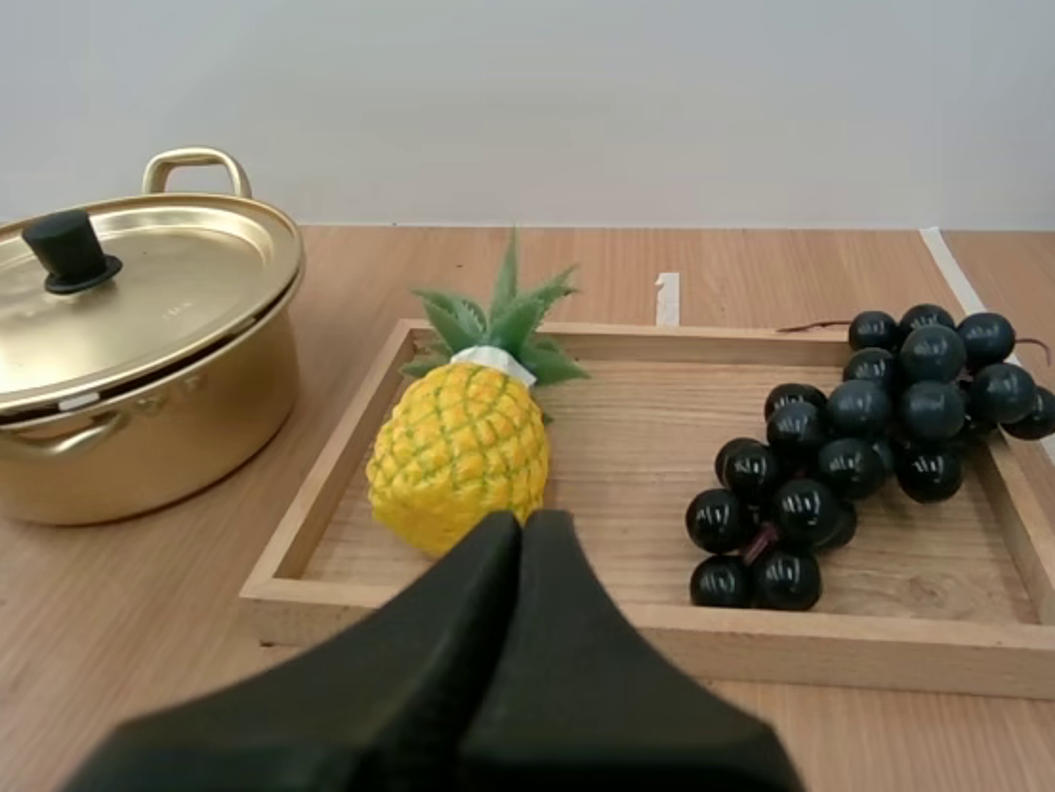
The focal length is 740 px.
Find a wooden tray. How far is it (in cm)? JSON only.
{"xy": [954, 596], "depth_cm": 24.3}
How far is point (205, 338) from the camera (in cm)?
26.4
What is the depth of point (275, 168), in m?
0.486
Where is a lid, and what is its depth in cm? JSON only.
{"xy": [115, 287], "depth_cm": 29.2}
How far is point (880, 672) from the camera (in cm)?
22.1
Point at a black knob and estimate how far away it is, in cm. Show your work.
Location: (63, 243)
Opposite edges: (55, 214), (89, 286)
Size in the image = sqrt((89 - 55)**2 + (286 - 214)**2) = 80 px
Physical size ~ 3.0 cm
Depth = focal length * physical size / size in the image = 740 * 3.0 / 80 = 27.8 cm
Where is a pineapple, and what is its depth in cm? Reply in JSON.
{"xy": [462, 447], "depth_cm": 22.9}
